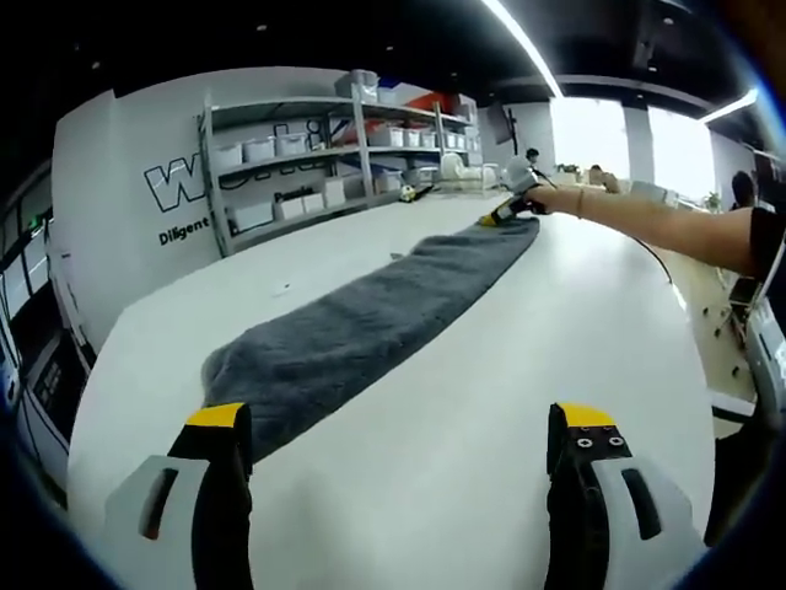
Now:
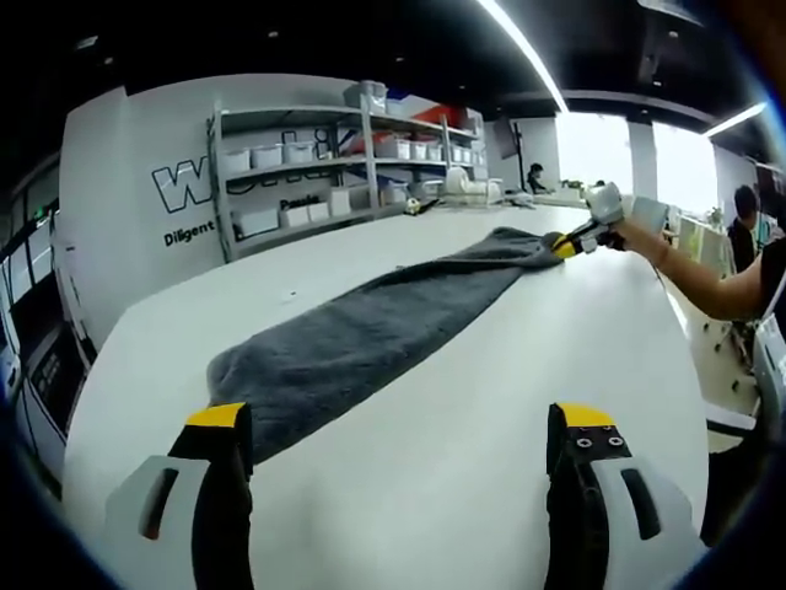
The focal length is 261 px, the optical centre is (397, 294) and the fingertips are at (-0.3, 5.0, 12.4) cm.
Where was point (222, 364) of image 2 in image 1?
[216, 362]
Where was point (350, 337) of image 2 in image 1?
[345, 329]
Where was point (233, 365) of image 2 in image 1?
[226, 363]
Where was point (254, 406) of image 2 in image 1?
[249, 404]
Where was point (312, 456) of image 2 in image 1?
[308, 452]
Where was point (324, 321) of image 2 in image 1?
[319, 313]
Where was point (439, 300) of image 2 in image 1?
[434, 287]
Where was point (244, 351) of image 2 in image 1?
[237, 347]
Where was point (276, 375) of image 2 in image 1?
[270, 371]
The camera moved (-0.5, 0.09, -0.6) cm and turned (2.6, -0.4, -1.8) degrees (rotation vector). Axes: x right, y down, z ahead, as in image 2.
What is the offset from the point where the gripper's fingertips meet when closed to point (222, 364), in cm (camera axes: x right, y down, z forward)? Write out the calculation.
Match in image 1: (216, 362)
Lens distortion: too large to triangulate
Depth by eye ≈ 22.4 cm
Right of the camera ≈ -18.6 cm
Down from the camera ≈ 7.4 cm
Offset = (right, down, depth) - fingertips = (-18.6, 7.4, 22.4) - (-0.3, 5.0, 12.4) = (-18.3, 2.4, 10.0) cm
If I closed now, would that point be between the fingertips? no
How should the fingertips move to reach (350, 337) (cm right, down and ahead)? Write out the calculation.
Match in image 1: (345, 329)
Lens distortion: small
Without the rotation = (345, 329) rotated by (-2.6, 0.4, 1.8) degrees = (345, 339)
Shift in x = 345 - 350 = -5 px, too small to triangulate
Depth by eye ≈ 27.7 cm
Right of the camera = (x - centre x) * depth / focal length = (350 - 397) * 27.7 / 261 = -5.0 cm
Down from the camera = (y - centre y) * depth / focal length = (337 - 294) * 27.7 / 261 = 4.6 cm
Offset = (right, down, depth) - fingertips = (-5.0, 4.6, 27.7) - (-0.3, 5.0, 12.4) = (-4.7, -0.4, 15.3) cm
If I closed now, would that point be between the fingertips? no
